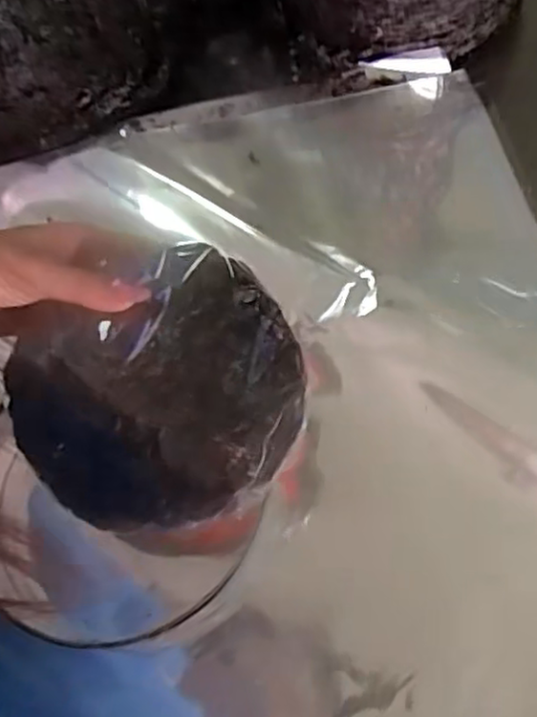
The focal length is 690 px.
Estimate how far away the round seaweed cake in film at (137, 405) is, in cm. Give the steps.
Opposite edges: (3, 384), (307, 384)
True size ≈ 17.2 cm
Apparent size = 307 − 3 = 304 px
Depth = focal length × true size / apparent size = 690 × 17.2 / 304 = 39.0 cm
